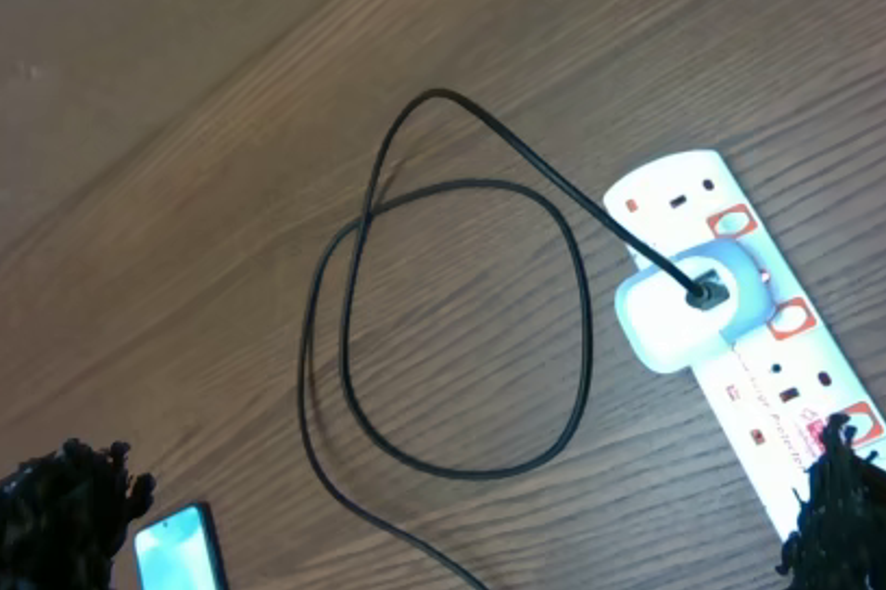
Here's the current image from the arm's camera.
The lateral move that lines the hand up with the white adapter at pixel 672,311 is 9.3 centimetres to the right.
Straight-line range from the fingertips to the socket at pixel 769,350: 28.2 centimetres.
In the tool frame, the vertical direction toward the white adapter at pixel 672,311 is down.
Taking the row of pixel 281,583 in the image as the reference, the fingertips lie above it.
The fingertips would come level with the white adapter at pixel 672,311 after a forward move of 21.2 centimetres.
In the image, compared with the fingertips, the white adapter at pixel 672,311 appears higher.
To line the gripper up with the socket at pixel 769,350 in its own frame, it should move 14.2 centimetres to the right and 12.2 centimetres down.
